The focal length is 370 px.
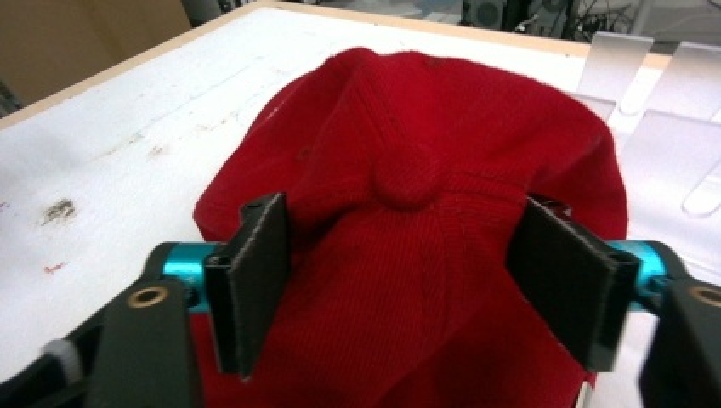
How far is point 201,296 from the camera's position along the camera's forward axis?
0.074 m

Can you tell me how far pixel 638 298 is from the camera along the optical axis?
7.3 centimetres

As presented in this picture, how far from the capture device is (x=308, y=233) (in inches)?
3.71

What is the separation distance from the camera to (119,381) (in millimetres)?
47

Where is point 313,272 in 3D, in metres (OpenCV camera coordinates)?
(-0.011, 0.017, 0.089)

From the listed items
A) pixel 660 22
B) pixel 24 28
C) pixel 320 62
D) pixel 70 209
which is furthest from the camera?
pixel 660 22

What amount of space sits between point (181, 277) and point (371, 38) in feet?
1.184

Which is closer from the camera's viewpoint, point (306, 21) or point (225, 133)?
point (225, 133)

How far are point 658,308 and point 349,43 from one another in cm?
36.7

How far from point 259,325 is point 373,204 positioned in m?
0.044

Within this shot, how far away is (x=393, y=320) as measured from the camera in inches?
3.81

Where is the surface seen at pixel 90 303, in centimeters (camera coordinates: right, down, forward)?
(-14.1, 5.2, 19.2)

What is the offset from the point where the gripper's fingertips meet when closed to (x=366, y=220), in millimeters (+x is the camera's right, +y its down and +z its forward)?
(-7, -2, -11)

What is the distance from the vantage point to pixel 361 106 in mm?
111

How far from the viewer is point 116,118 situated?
33.3cm

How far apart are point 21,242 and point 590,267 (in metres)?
0.305

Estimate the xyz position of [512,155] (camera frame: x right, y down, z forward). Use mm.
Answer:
(43, -14, 104)

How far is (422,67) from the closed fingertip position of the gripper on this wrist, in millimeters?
54

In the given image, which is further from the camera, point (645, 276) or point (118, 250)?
point (118, 250)

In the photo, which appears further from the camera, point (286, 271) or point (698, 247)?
point (698, 247)

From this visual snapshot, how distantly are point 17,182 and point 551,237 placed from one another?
363mm

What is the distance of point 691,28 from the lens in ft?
5.327

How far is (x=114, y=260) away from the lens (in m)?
0.211

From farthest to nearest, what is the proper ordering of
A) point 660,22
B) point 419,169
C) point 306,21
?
point 660,22, point 306,21, point 419,169

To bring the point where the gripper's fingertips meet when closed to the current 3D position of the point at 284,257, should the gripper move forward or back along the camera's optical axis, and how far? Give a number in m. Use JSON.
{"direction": "back", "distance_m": 0.021}

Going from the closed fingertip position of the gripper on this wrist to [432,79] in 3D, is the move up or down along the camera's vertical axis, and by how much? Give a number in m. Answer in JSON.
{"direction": "up", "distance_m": 0.047}

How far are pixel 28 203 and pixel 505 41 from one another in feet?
1.406
